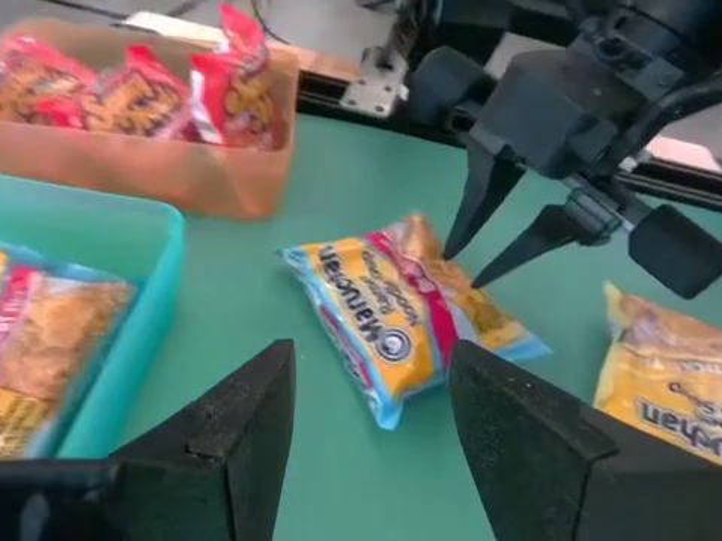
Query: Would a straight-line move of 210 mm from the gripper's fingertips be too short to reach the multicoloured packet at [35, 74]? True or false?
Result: true
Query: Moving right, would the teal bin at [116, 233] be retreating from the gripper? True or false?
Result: false
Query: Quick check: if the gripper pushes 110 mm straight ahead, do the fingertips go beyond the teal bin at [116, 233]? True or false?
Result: false
